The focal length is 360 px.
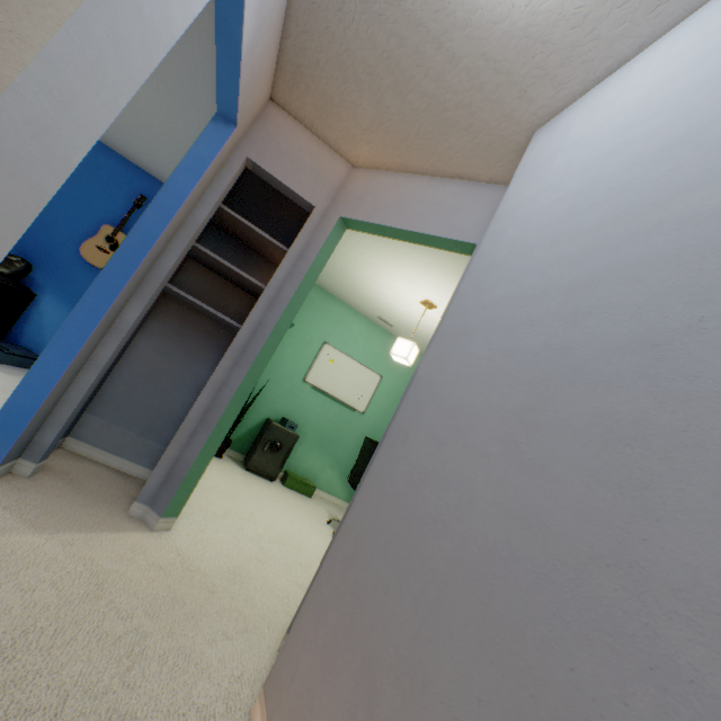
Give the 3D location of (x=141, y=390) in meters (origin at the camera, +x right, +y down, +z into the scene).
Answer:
(-1.51, 0.21, 2.49)

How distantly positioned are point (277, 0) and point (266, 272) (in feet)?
5.14

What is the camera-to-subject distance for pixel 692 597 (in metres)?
0.46

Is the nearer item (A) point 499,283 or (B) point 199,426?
(A) point 499,283

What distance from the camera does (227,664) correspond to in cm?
130

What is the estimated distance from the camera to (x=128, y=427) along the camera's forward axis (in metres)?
2.46

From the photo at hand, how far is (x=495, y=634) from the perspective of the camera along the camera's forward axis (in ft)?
2.09

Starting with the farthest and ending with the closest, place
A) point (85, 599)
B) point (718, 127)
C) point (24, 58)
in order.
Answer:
point (85, 599) → point (718, 127) → point (24, 58)

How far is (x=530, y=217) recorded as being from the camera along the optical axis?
50.5 inches

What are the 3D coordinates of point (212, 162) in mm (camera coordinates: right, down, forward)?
(-795, -1062, 1936)

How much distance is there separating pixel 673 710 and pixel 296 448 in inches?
182

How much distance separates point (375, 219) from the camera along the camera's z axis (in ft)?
7.22

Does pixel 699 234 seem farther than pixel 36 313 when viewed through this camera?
No

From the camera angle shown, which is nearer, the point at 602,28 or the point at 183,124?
the point at 602,28

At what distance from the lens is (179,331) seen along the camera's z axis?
8.46 feet

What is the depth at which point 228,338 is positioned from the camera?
106 inches

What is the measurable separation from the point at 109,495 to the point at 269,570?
3.32 ft

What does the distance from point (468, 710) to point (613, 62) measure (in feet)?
6.32

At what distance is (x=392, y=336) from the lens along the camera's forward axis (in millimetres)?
5352

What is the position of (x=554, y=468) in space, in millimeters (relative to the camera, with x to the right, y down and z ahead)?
(380, 211, 706)

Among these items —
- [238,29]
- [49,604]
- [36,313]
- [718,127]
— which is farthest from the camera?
[36,313]

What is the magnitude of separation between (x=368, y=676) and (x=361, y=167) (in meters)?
2.56

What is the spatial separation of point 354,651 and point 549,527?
615mm
